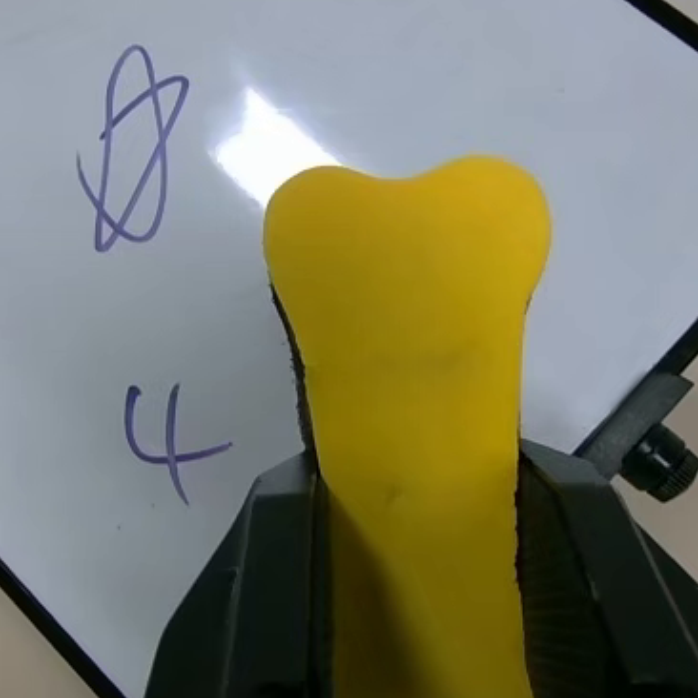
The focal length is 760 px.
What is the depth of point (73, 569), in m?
0.175
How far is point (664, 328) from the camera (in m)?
0.155
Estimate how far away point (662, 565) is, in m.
0.071
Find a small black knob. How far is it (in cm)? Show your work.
Pixel: (662, 468)
Opposite edges: (637, 444), (686, 489)
Apparent span = √((686 - 637)² + (489 - 444)²) = 67 px
Actual span ≈ 1.3 cm
Depth = focal length × actual span / apparent span = 760 × 1.3 / 67 = 14.7 cm
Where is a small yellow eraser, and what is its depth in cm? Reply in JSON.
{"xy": [403, 281], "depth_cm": 8.6}
